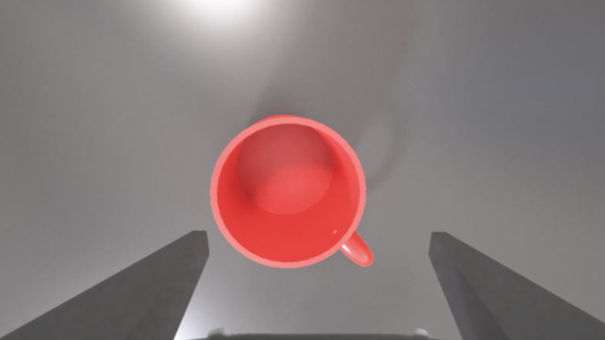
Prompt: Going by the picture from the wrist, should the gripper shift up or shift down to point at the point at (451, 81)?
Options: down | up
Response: up

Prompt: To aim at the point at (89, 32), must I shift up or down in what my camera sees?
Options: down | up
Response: up

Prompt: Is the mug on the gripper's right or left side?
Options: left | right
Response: left

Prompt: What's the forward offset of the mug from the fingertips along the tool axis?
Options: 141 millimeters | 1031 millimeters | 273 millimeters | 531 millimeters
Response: 141 millimeters

